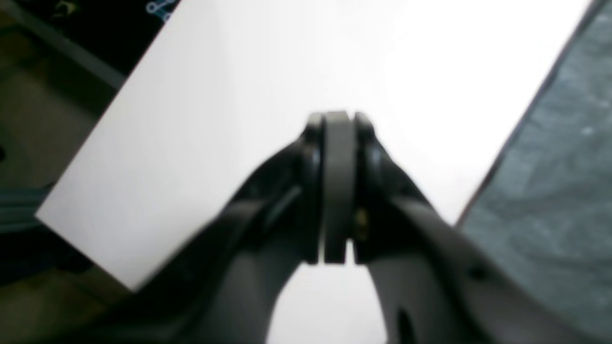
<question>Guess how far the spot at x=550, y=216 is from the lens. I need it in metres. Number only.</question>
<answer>0.198</answer>
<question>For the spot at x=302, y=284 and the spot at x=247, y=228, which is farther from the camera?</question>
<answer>spot at x=302, y=284</answer>
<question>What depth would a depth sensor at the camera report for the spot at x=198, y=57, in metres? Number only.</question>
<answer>0.255</answer>
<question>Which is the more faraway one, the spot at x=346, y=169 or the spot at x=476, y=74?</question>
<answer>spot at x=476, y=74</answer>
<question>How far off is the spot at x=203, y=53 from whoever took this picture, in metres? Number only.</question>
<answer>0.255</answer>
